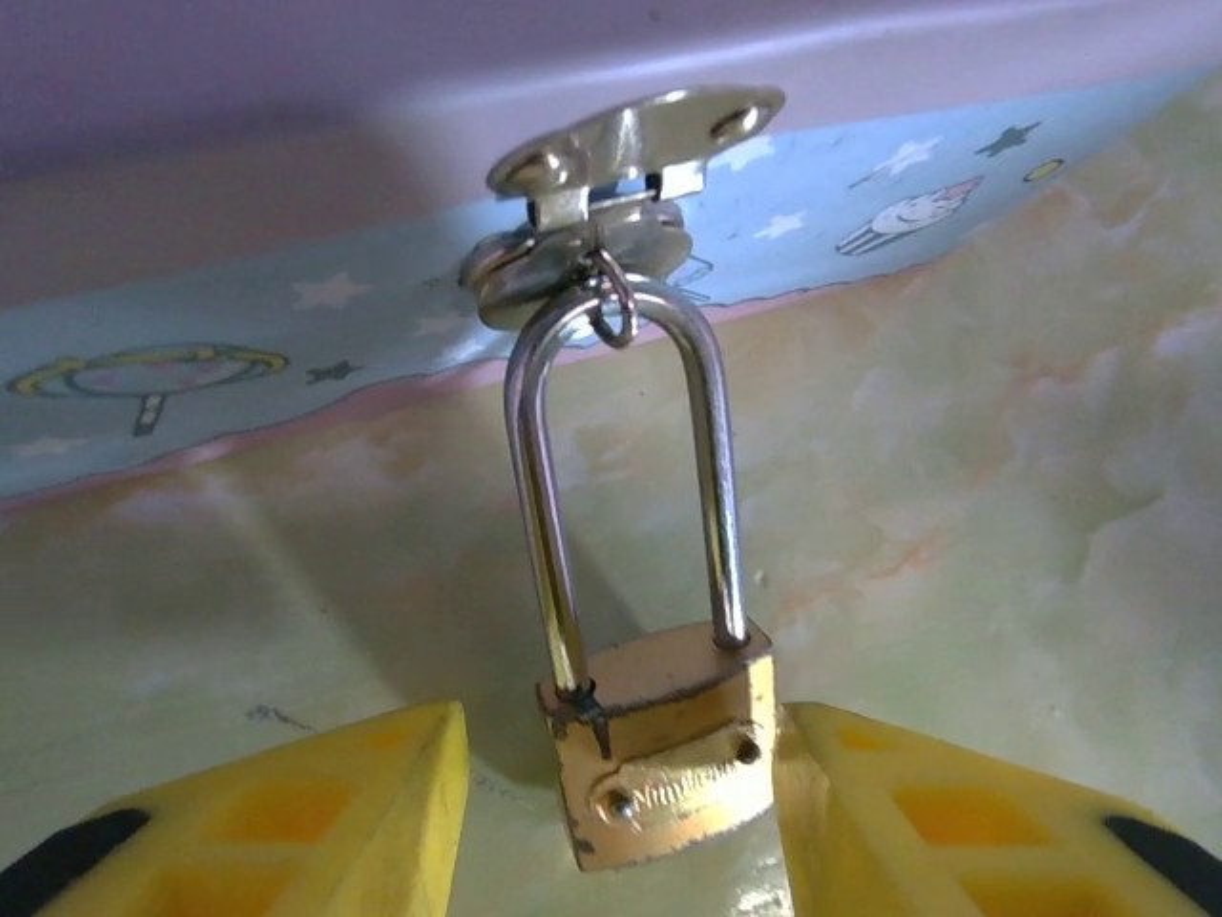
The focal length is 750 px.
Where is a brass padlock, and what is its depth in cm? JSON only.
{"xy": [659, 721], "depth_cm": 9.0}
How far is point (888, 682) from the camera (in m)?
0.12
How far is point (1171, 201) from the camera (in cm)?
15.0
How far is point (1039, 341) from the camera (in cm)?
13.7
